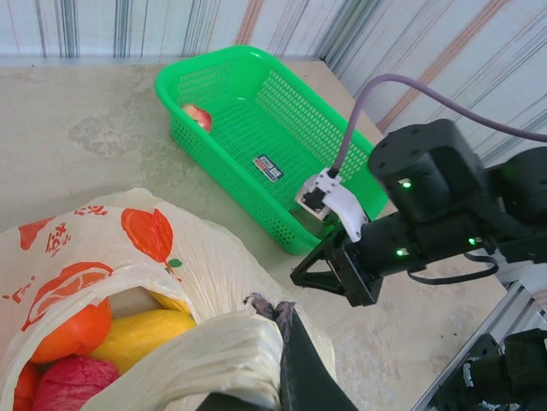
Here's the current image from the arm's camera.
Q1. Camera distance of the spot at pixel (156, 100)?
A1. 57.6 cm.

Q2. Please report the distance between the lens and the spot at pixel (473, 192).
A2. 25.1 cm.

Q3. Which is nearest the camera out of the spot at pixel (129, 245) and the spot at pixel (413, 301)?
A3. The spot at pixel (129, 245).

